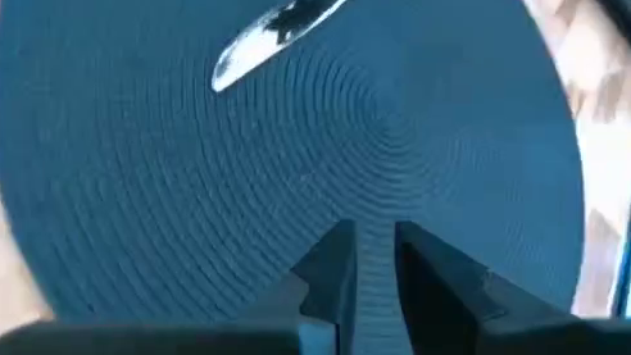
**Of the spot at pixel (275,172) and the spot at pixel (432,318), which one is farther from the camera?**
the spot at pixel (275,172)

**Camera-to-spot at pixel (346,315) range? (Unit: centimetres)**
7.8 cm

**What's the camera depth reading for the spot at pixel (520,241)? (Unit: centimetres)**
26.6 cm

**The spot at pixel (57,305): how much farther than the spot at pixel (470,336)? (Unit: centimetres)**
9.7 cm

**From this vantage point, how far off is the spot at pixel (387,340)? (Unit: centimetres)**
20.9 cm

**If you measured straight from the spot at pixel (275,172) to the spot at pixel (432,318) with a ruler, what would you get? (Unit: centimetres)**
13.6 cm

